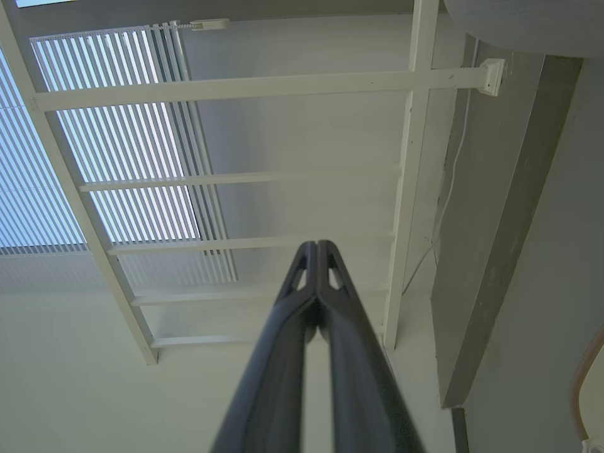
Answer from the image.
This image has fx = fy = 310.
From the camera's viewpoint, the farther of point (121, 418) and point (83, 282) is point (83, 282).
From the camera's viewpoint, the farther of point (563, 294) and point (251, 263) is point (251, 263).
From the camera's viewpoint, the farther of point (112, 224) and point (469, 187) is point (112, 224).
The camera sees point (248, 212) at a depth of 111 centimeters.
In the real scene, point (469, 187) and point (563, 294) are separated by 32 centimeters, point to point.
